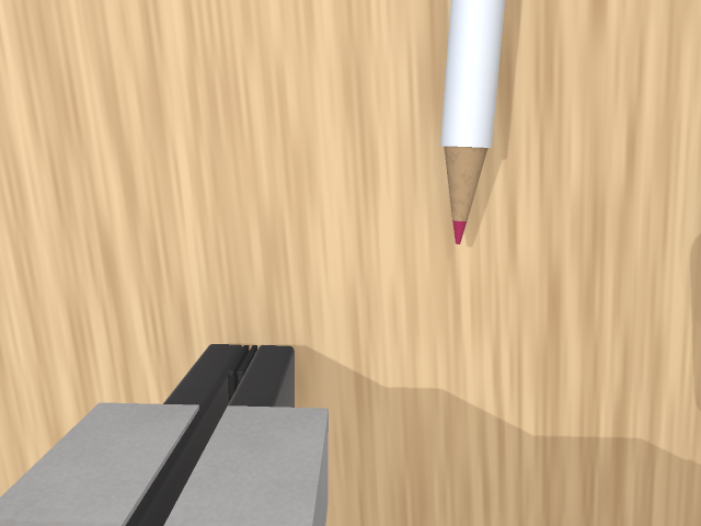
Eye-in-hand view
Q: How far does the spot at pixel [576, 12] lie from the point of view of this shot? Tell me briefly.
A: Roughly 129 millimeters.
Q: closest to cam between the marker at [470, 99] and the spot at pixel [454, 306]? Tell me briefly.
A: The marker at [470, 99] is closer to the camera.
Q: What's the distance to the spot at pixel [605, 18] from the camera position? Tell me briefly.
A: I'd say 129 millimeters.
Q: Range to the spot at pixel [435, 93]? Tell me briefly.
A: Maybe 133 millimeters.
